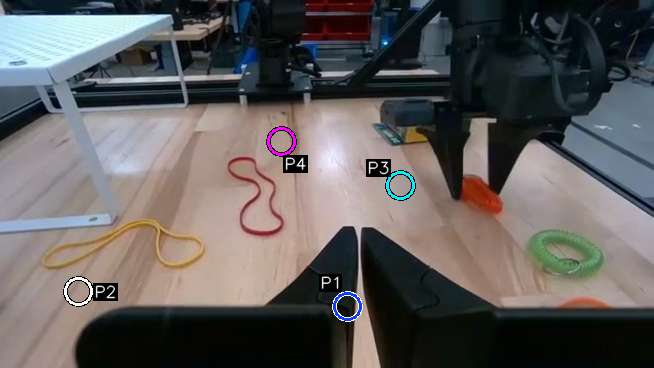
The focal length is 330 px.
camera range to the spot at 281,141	443 mm
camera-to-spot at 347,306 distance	61 mm
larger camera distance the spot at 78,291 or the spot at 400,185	the spot at 400,185
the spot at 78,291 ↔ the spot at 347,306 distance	257 mm
